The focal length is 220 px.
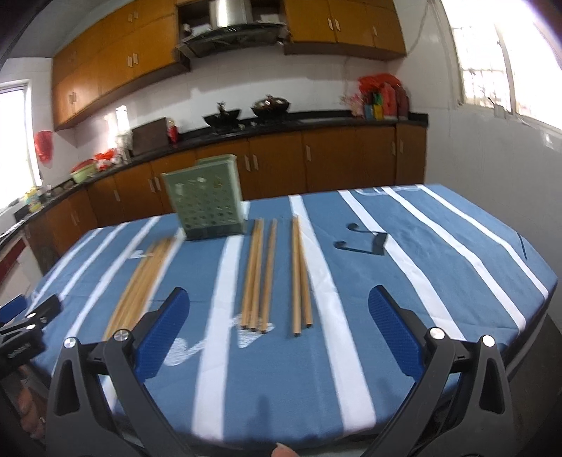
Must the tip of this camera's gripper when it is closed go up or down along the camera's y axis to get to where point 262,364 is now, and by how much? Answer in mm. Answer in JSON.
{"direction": "down", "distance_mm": 96}

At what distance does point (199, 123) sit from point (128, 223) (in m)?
1.585

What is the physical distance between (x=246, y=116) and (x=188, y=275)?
1.857 meters

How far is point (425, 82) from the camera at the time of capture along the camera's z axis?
1.229 meters

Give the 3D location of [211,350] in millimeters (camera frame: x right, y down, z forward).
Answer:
(-74, 130, 198)

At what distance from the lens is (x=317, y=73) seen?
1655 mm

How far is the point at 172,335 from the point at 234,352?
0.448ft

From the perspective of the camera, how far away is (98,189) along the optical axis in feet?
4.377

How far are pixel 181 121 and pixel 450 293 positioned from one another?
2.207 meters

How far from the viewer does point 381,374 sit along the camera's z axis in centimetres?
15.2

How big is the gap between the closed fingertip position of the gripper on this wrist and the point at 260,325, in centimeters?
12.1

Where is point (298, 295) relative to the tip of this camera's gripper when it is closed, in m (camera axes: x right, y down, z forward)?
(0.021, 0.044, 0.127)

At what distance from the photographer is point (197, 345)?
0.665 feet

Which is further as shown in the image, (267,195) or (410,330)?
(267,195)

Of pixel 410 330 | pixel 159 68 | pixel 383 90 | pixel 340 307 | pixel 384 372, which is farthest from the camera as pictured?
pixel 383 90

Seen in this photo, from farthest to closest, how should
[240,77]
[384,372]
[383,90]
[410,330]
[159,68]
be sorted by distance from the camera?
[240,77]
[383,90]
[159,68]
[384,372]
[410,330]

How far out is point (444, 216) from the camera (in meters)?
0.386

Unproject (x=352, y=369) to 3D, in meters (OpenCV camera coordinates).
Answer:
(0.069, 0.133, 0.164)

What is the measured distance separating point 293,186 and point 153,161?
1081mm

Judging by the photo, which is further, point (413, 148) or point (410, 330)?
point (413, 148)

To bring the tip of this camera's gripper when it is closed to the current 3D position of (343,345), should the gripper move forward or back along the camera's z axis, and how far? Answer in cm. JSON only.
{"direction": "forward", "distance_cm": 6.1}

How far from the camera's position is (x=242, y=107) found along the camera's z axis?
1746 millimetres

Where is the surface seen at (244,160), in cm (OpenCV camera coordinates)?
(-24.7, -48.1, 145.5)

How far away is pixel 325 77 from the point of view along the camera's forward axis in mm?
1679

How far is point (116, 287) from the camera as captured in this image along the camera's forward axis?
11.55 inches

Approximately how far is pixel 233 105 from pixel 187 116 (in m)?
0.453

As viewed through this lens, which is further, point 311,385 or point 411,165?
point 411,165
